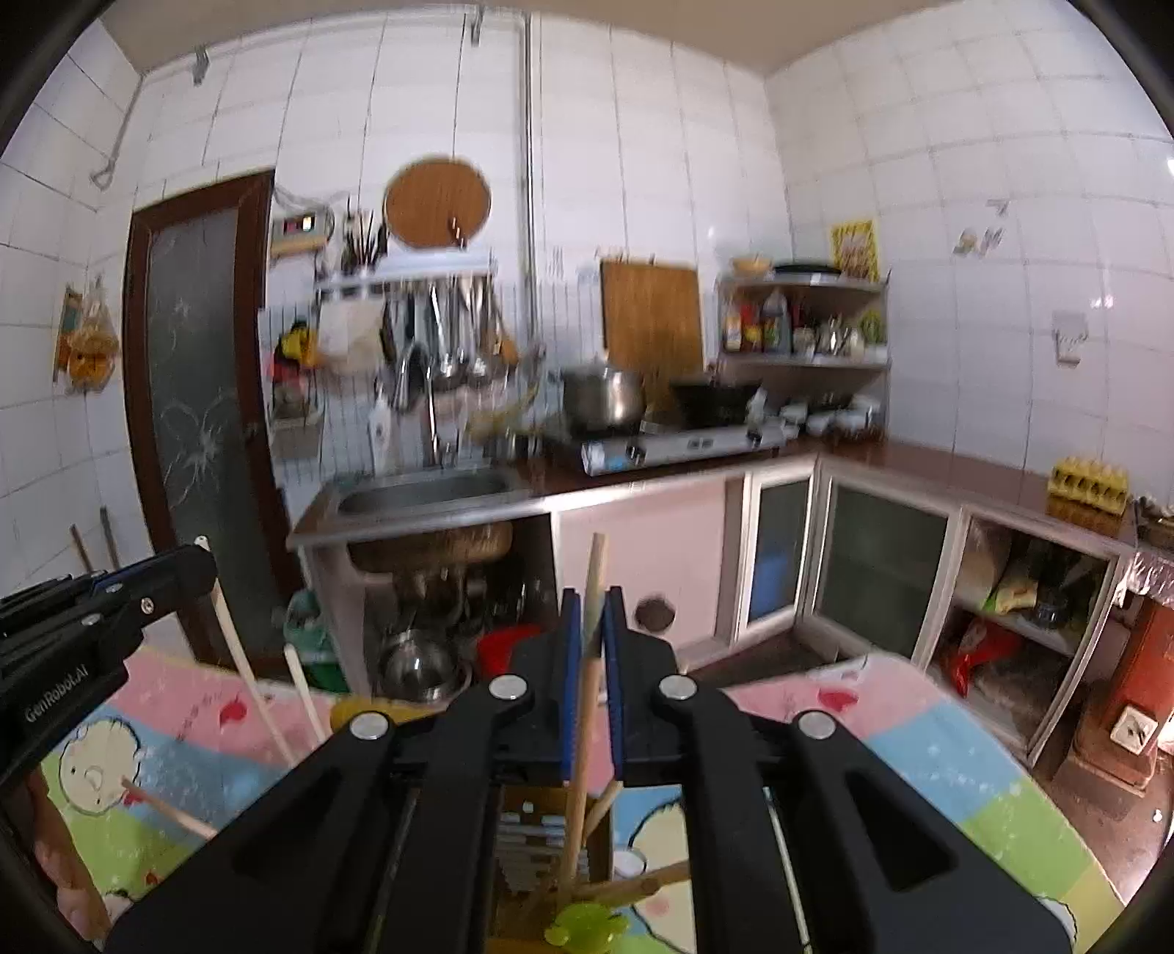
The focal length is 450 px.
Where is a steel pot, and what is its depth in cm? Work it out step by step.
Position in the image: (601, 395)
Opposite edges: (562, 399), (643, 390)
Apparent size = sqrt((643 - 562)**2 + (399 - 390)**2) = 81 px
True size ~ 23.1 cm
Distance = focal length * true size / apparent size = 450 * 23.1 / 81 = 128.3 cm
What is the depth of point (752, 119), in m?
1.64
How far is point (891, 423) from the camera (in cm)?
159.2
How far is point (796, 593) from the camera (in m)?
1.49
